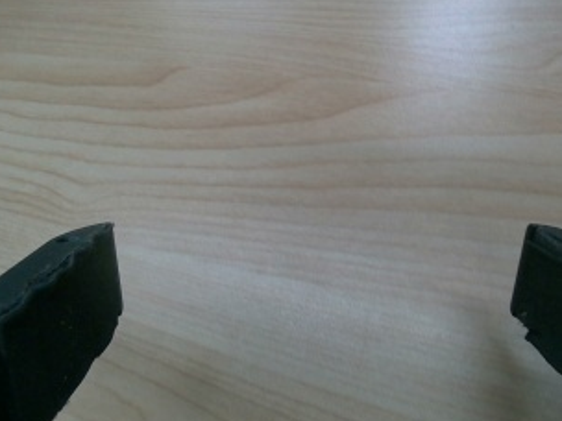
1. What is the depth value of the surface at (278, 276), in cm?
12.2 centimetres.
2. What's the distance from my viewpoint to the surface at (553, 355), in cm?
7.7 centimetres.
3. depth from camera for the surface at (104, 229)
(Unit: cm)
8.2 centimetres.
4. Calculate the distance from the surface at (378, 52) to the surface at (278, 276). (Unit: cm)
10.5 centimetres.
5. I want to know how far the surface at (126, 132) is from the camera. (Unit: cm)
16.3 centimetres.
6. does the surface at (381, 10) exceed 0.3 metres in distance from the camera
No.
